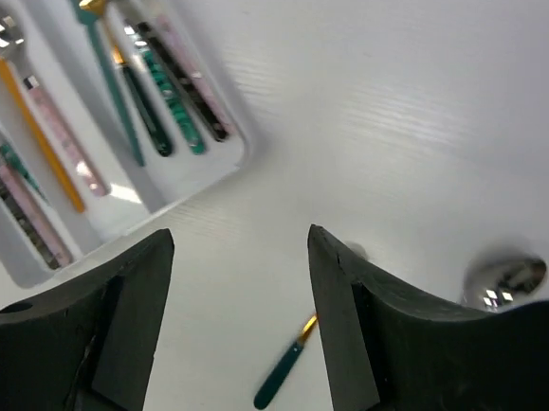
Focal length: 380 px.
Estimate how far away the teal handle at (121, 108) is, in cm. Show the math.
True span ≈ 12.9 cm
Endpoints: (89, 23), (143, 166)
Apparent span = sqrt((143 - 89)^2 + (166 - 23)^2) = 153 px
Distance = focal length * true span / apparent span = 380 * 12.9 / 153 = 32.0 cm
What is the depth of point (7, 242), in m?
0.382
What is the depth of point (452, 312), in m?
0.065
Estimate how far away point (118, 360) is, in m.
0.089
